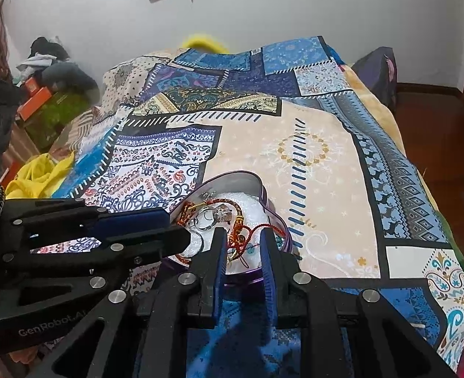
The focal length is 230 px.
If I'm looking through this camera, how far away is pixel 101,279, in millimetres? 77
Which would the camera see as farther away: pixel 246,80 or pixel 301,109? pixel 246,80
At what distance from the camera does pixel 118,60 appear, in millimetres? 1281
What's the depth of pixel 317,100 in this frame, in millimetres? 428
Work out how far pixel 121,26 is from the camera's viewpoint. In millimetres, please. 1088
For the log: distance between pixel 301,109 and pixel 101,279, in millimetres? 302
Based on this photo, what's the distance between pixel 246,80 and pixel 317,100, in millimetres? 249
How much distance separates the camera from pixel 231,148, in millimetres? 268
